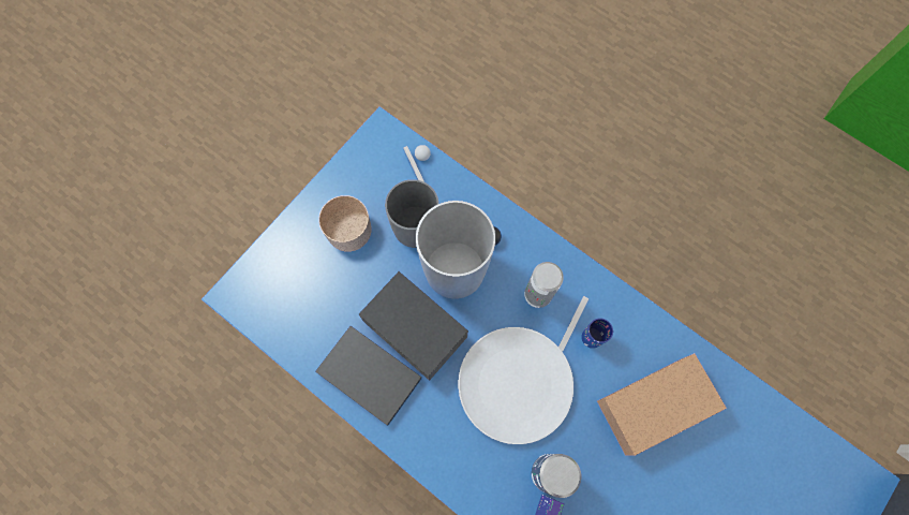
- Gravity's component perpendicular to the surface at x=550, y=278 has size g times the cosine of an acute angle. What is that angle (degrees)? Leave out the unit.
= 0
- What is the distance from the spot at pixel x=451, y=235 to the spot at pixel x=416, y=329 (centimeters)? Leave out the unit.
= 20
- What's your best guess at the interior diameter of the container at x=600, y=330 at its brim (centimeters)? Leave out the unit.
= 4
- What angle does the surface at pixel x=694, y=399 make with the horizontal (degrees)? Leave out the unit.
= 0
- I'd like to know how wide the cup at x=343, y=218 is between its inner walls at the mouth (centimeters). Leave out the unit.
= 9
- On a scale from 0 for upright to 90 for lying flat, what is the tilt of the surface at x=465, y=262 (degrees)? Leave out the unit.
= 90
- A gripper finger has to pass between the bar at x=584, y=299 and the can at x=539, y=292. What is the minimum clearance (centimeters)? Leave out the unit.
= 5
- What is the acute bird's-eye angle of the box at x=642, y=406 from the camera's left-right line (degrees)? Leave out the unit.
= 25
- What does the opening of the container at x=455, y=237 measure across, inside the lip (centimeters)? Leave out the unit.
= 12
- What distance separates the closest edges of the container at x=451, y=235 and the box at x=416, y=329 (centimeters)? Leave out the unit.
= 2
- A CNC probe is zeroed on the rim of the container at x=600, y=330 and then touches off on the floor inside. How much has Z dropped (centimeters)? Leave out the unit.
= 7
